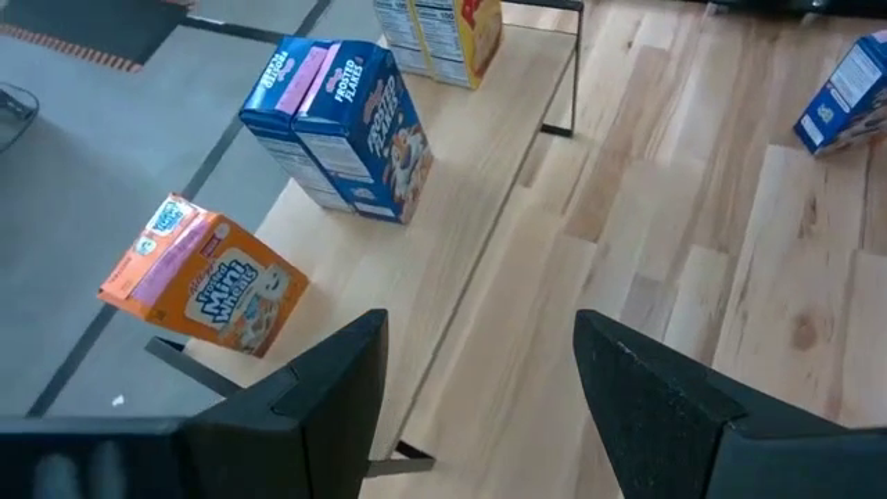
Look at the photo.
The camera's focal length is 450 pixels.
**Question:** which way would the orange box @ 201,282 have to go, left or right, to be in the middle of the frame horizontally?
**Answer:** Right

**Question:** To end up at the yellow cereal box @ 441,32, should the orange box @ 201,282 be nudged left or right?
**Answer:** Right

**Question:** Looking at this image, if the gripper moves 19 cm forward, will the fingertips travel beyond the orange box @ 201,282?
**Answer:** Yes

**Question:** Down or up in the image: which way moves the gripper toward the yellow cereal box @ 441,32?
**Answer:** Up

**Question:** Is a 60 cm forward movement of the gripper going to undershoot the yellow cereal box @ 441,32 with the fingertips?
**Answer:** No

